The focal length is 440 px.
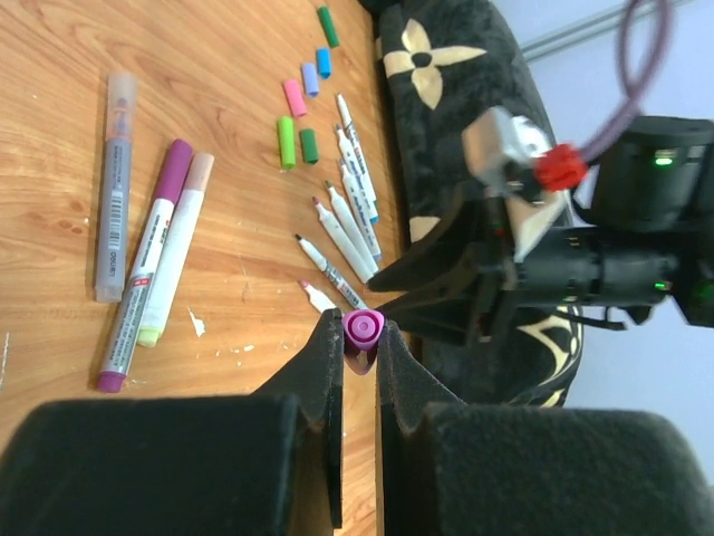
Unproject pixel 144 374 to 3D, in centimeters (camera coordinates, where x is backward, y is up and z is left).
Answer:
(-20.8, -4.9, 10.5)

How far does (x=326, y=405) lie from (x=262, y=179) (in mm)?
277

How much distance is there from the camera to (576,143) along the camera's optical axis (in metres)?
0.80

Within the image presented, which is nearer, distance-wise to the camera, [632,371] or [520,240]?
[520,240]

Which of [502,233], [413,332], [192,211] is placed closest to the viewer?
[192,211]

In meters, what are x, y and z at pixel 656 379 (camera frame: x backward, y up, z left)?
(-0.712, -0.177, -0.484)

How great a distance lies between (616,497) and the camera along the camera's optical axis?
31 mm

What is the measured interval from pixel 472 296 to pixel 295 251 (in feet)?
0.47

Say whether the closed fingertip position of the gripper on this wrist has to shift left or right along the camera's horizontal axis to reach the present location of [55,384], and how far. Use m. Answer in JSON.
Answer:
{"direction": "left", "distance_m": 0.123}

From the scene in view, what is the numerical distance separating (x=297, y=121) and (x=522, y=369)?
1.106ft

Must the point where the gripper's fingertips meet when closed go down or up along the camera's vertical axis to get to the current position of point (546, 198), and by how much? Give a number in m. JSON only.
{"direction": "up", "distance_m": 0.058}

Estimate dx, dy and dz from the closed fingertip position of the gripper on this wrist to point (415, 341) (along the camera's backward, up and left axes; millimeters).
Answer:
(-384, -66, -64)

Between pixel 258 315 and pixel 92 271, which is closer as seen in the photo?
pixel 92 271

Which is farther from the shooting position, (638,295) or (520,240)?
(638,295)

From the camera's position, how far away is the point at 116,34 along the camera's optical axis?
23.5cm

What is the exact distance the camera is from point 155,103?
25.0 cm

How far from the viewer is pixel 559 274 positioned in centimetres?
28.1

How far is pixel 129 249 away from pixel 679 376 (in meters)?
0.81

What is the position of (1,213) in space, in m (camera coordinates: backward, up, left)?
(-0.168, 0.023, 0.142)

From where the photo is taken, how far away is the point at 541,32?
817mm

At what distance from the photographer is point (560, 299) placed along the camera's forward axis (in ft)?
0.96

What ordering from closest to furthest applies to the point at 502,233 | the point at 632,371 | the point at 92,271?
the point at 92,271, the point at 502,233, the point at 632,371

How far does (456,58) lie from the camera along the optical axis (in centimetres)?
57.3

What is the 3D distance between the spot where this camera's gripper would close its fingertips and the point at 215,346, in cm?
13.6

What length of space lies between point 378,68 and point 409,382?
2.107 feet

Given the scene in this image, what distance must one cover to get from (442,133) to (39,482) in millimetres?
577

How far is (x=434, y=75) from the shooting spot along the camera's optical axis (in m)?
0.58
